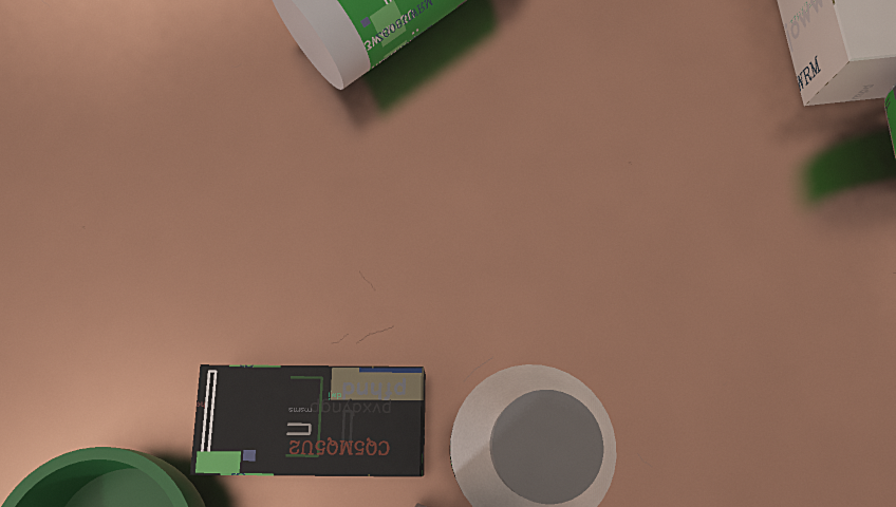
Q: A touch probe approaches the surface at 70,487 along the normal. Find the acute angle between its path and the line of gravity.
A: 78°
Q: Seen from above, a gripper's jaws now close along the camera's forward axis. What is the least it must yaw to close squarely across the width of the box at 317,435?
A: 0°
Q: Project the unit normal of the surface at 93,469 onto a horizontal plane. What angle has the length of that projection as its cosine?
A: 9°
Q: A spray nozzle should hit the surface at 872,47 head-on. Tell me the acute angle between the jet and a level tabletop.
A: 90°
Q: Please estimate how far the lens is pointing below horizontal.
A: 75°
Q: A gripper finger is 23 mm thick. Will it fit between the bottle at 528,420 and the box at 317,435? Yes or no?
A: no
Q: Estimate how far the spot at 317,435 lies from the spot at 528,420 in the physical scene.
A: 112 mm
